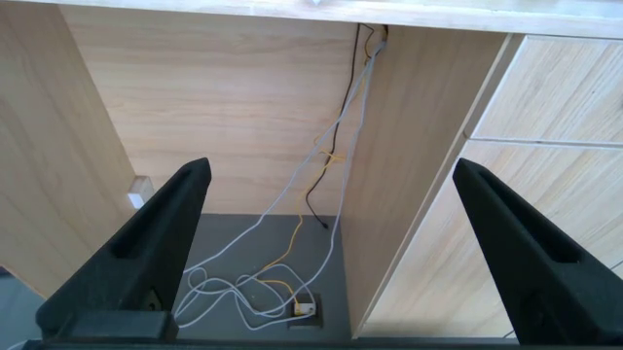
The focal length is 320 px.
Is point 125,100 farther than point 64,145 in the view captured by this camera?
Yes

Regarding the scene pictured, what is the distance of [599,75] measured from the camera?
36.0cm

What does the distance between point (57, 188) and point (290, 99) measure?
60.9 cm

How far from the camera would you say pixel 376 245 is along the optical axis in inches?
31.47

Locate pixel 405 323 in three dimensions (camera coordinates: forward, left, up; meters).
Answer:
(0.876, -0.249, -0.362)

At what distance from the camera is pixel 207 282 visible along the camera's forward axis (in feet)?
3.666

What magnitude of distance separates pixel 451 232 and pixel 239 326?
749 mm

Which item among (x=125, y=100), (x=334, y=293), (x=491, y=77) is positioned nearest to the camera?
(x=491, y=77)

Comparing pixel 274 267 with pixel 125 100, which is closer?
pixel 125 100

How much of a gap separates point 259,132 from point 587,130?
2.595 feet

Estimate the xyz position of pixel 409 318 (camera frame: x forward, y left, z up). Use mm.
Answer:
(853, -252, -340)

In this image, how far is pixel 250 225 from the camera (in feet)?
4.145

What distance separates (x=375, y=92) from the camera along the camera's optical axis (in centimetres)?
83.6

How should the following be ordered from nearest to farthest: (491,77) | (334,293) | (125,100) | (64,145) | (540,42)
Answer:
1. (540,42)
2. (491,77)
3. (64,145)
4. (125,100)
5. (334,293)

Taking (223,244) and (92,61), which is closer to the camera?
(92,61)

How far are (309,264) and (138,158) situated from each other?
26.42 inches

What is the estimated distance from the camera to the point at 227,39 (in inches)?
32.20

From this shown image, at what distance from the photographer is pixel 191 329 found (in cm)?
103.9

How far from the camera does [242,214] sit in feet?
4.254

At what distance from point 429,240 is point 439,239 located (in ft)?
0.054

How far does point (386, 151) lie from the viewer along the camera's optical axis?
732 mm

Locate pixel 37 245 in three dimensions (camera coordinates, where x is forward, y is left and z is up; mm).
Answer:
(746, 599, -133)

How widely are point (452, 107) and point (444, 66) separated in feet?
0.240
